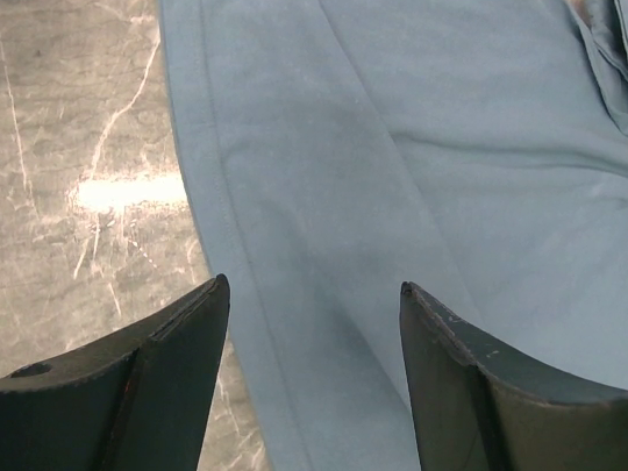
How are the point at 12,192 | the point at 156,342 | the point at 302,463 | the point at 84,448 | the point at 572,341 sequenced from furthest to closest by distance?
the point at 572,341
the point at 302,463
the point at 12,192
the point at 156,342
the point at 84,448

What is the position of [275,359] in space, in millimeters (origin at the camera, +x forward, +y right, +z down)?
(288, -24, 78)

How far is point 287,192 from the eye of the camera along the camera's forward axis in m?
0.29

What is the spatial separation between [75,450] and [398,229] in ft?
0.83

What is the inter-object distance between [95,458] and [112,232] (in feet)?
0.74

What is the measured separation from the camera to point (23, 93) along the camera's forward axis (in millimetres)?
267

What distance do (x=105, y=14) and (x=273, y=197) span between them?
0.15 metres

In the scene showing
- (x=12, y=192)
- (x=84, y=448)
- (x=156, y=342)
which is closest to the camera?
(x=84, y=448)

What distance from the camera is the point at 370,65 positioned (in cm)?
29.5

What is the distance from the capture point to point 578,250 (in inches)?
12.44

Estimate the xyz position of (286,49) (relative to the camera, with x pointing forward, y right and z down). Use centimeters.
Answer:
(28.7, -1.7, -11.7)

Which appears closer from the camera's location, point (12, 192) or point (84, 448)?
point (84, 448)

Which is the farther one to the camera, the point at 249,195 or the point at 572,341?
the point at 572,341

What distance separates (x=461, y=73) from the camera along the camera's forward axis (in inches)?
11.93

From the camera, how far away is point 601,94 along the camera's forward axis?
12.56 inches

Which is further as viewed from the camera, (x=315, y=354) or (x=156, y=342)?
(x=315, y=354)

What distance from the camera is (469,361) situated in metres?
0.08

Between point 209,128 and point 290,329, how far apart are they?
134mm

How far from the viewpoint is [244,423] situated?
285 millimetres

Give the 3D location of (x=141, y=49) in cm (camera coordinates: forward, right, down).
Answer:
(27.5, -10.3, -11.2)

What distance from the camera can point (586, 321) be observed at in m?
0.32

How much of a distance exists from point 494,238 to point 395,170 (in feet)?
0.28

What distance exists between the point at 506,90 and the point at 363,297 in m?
0.17
